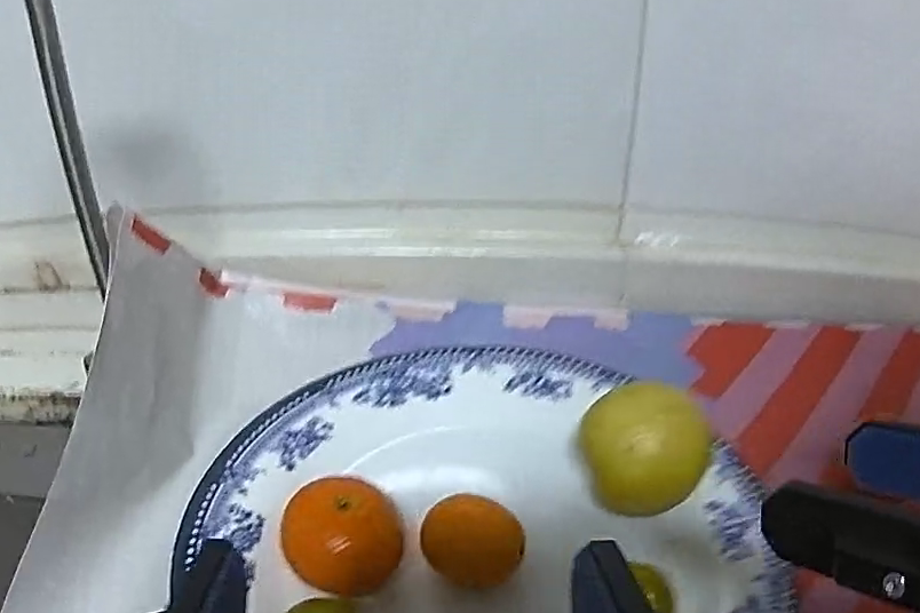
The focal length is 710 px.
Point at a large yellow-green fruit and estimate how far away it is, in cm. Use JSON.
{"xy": [642, 437], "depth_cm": 23.5}
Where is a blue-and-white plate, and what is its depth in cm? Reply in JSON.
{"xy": [438, 421], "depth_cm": 29.5}
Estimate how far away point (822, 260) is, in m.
0.329
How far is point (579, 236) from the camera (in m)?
0.337
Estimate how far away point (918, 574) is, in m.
0.095
